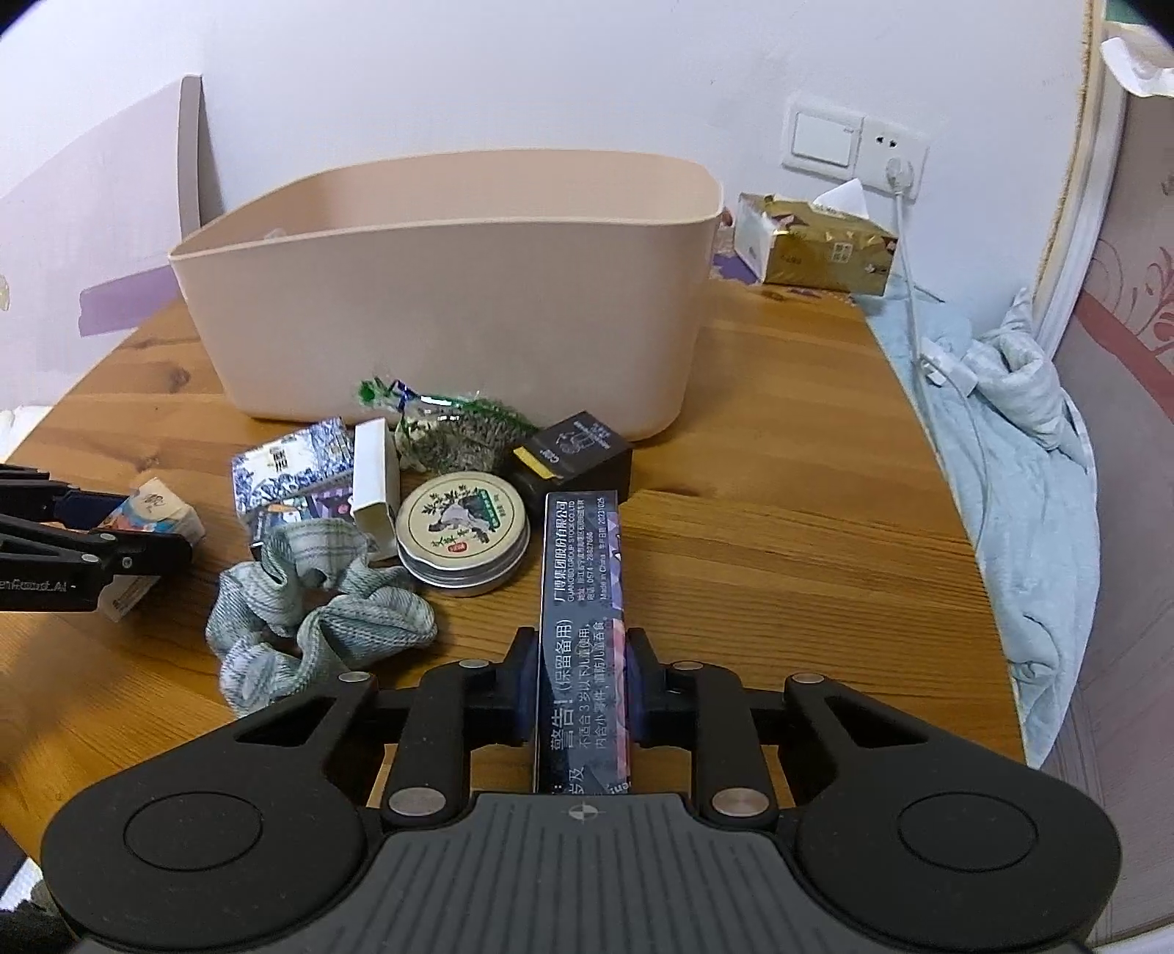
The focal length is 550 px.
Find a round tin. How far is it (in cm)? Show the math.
Location: (463, 529)
Edges: (402, 548), (527, 516)
Apparent size = sqrt((527 - 402)^2 + (548 - 516)^2) = 129 px
Actual size: about 5.0 cm
Depth = focal length * actual size / apparent size = 550 * 5.0 / 129 = 21.3 cm
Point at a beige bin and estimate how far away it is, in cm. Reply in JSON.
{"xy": [456, 294], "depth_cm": 20.6}
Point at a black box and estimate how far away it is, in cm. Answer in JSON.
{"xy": [577, 452], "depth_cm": 22.3}
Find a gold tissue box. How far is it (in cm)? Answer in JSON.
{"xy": [815, 246], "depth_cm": 40.7}
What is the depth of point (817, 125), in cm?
45.5
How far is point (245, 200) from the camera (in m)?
0.599
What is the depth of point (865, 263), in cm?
42.0
